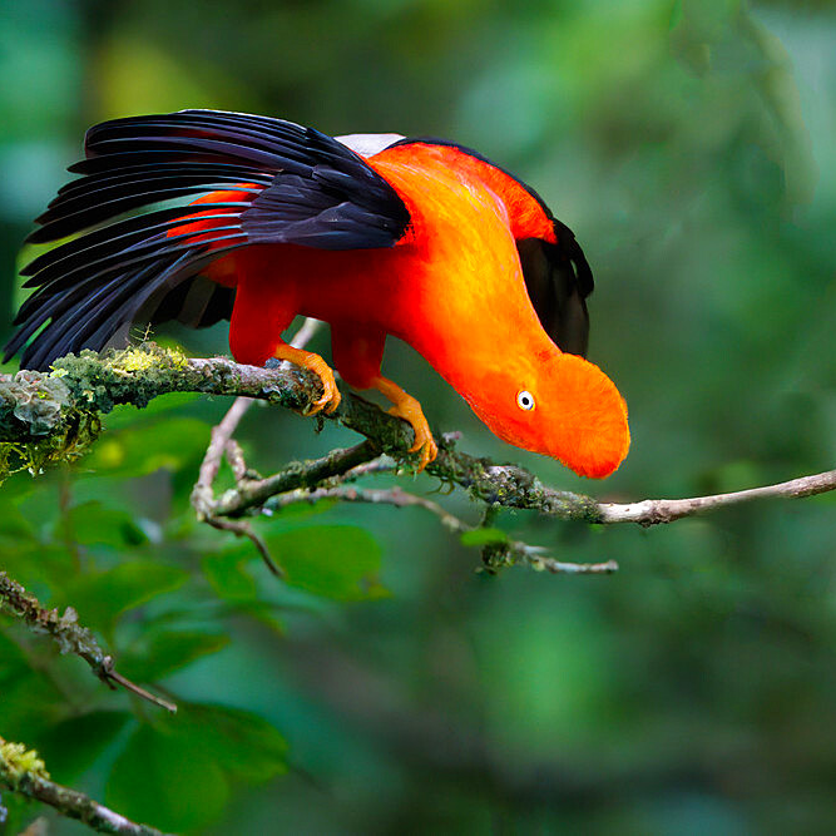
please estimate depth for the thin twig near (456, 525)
797 millimeters.

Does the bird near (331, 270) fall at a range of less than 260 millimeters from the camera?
no

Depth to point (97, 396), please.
Roughly 518 millimeters.

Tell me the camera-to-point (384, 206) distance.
Roughly 596 millimeters from the viewpoint.

